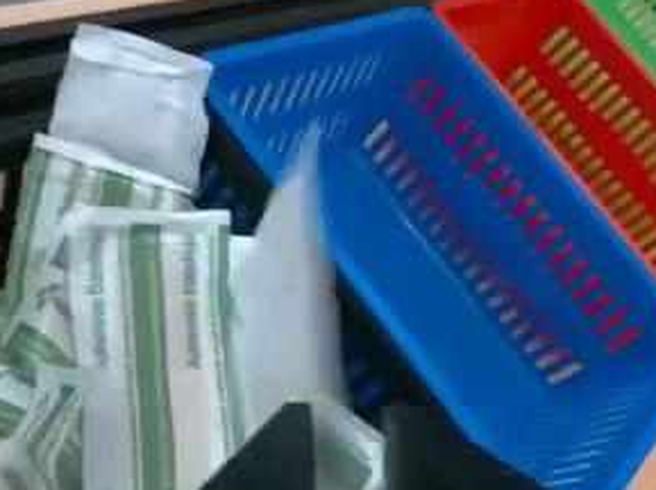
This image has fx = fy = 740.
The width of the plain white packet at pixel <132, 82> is 3.7 cm.
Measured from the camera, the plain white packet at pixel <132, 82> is 16.6 cm away.
